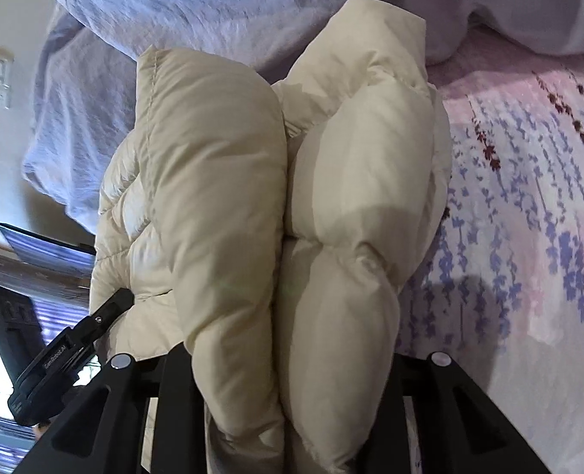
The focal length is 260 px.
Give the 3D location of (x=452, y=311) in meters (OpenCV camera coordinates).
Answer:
(0.089, 0.042, 0.121)

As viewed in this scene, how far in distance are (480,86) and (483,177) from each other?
68 mm

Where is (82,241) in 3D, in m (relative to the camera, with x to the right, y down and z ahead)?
(-0.840, 0.028, 0.810)

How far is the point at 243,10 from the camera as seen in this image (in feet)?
0.41

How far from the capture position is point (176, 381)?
0.205ft

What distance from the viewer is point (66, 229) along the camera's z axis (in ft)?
2.41

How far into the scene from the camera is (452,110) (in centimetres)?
13.6

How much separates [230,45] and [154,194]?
0.15 m

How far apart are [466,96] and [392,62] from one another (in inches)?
4.42

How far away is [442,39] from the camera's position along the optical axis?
132 mm

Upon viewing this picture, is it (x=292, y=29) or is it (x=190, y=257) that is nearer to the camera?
(x=190, y=257)

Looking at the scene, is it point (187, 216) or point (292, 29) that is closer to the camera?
point (187, 216)

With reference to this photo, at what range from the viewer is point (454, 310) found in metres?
0.12

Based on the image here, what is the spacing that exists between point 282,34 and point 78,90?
26.4 cm

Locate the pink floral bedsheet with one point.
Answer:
[538,226]

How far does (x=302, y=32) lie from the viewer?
0.13m

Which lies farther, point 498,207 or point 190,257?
point 498,207

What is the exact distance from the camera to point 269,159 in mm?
74
